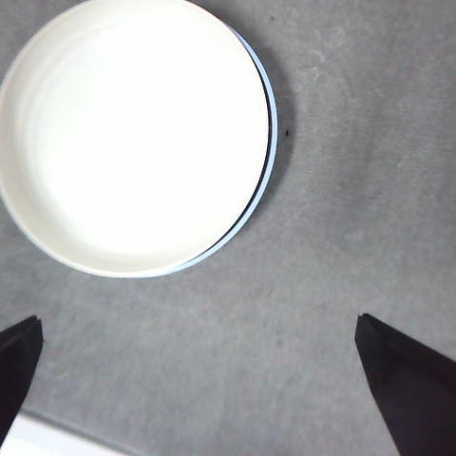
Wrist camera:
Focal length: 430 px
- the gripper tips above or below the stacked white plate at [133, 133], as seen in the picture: below
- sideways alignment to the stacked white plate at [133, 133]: left: 51 mm
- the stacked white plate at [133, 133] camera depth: 332 mm
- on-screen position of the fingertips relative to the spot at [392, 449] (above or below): above
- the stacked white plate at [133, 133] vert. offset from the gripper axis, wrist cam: up: 19 mm
